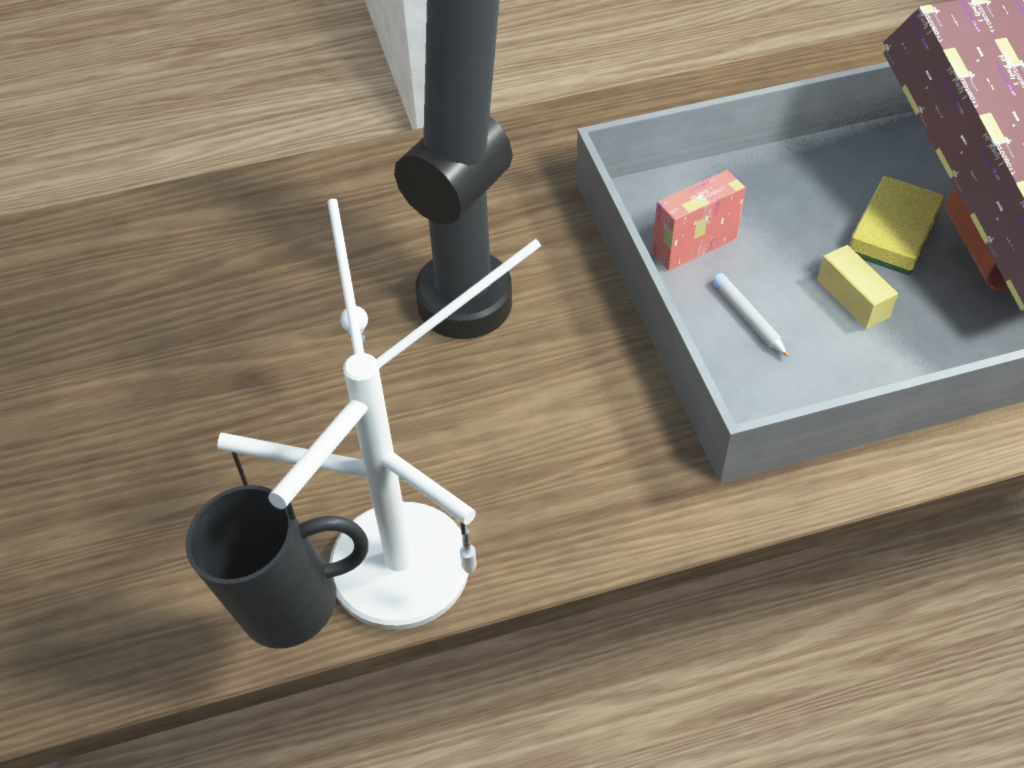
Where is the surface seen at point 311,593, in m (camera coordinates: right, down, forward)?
(-0.133, 0.139, 0.793)

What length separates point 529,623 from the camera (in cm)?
98.8

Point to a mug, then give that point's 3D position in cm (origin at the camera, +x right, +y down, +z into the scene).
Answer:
[286, 583], at (-14.4, 12.8, 76.3)

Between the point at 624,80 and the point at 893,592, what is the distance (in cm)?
124.0

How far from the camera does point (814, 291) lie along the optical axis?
46.19 inches

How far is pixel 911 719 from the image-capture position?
1.646 metres

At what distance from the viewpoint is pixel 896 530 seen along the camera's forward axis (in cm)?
182.7

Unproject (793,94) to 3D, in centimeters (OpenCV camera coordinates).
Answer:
(29.8, -30.6, 126.0)

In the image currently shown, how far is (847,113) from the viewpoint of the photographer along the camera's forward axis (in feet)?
4.284

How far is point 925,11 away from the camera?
1.057 meters

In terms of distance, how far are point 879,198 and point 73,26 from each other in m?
2.067

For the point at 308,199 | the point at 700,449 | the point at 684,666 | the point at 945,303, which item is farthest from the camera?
the point at 684,666

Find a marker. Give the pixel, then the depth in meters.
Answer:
(749, 313), 1.141 meters

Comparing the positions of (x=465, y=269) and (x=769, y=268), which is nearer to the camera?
(x=465, y=269)

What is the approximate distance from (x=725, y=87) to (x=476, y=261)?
45.3 cm

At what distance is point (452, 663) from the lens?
67.37 inches

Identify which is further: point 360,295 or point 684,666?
point 684,666

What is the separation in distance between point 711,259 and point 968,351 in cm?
26.0

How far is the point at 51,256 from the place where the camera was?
1.230 metres
